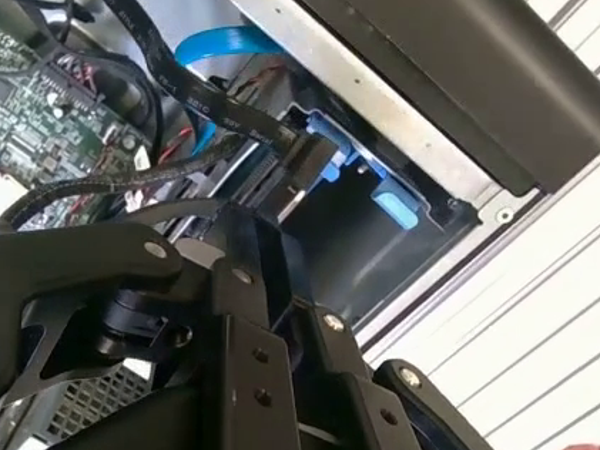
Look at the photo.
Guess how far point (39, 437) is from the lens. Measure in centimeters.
It's about 21.8 centimeters away.
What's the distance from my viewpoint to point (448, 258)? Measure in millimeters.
Approximately 186 millimeters.
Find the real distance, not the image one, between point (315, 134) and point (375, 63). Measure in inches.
The distance is about 1.1 inches.
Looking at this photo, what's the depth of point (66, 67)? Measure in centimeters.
I'd say 29.1 centimeters.
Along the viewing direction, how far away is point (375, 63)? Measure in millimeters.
Roughly 157 millimeters.
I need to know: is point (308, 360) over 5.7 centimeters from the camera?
yes
